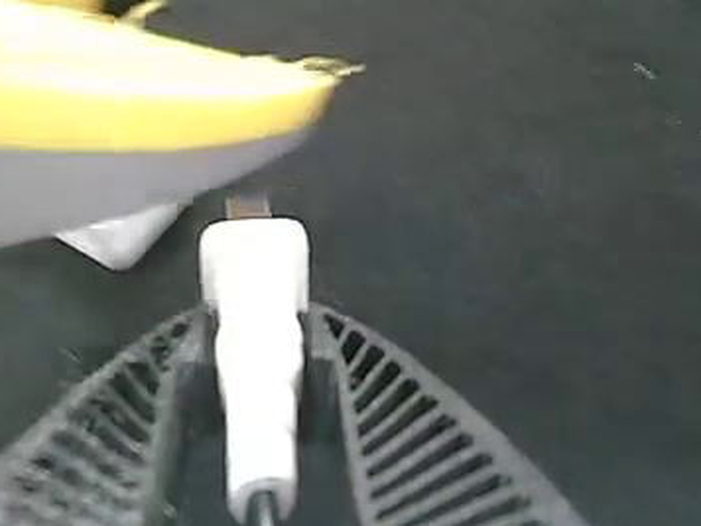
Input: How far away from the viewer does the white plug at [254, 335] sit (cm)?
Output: 12.0 cm
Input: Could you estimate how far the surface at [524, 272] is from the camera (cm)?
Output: 19.9 cm
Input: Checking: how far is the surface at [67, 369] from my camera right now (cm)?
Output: 19.2 cm
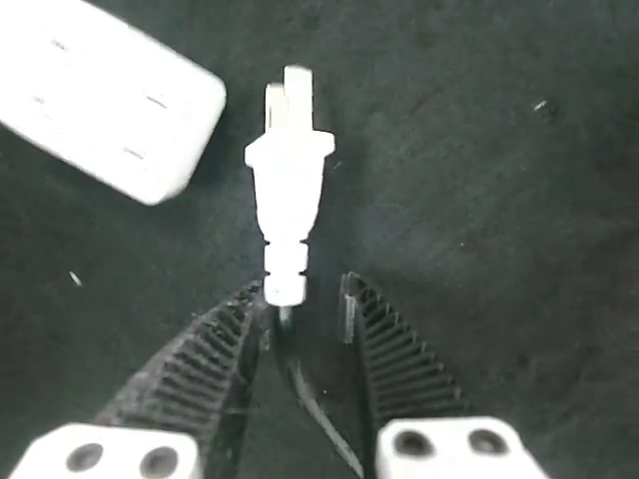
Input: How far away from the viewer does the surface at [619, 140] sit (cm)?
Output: 11.6 cm
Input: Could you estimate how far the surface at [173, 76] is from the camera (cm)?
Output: 9.4 cm
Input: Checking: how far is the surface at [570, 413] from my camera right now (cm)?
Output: 13.8 cm
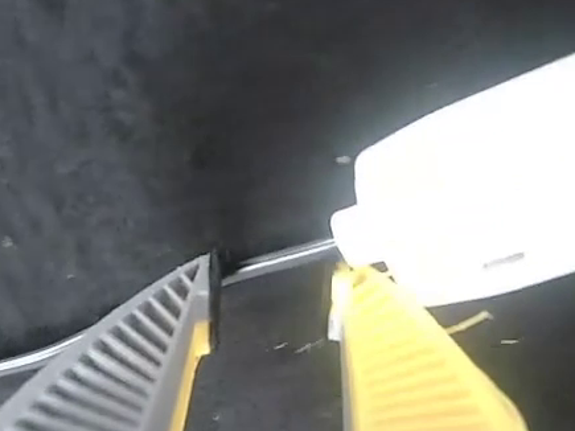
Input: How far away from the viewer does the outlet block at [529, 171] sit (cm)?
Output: 8.6 cm
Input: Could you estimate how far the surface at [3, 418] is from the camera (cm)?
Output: 8.1 cm
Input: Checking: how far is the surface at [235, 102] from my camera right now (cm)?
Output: 10.4 cm
